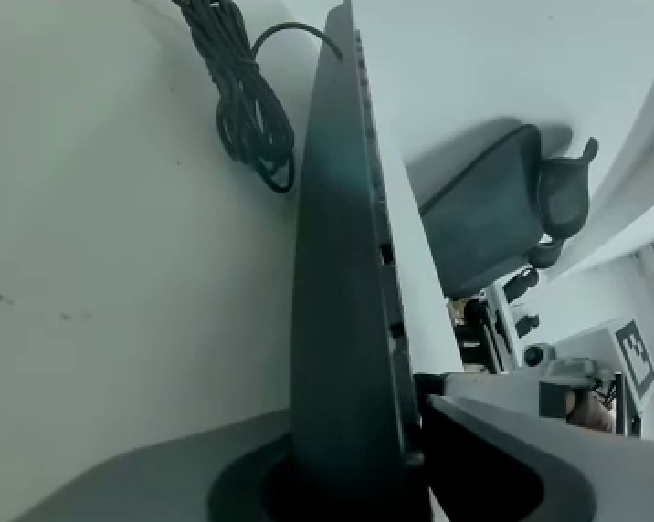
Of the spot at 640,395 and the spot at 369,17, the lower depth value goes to the spot at 640,395.
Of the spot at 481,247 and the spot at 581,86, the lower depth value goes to the spot at 581,86.
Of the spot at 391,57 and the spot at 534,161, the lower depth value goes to the spot at 391,57.
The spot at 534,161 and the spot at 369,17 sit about 46.6 centimetres from each other.
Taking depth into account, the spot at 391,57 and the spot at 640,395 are 46.0 centimetres apart.
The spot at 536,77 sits 33.5 centimetres from the camera.
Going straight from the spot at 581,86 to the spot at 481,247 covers 50.5 centimetres.
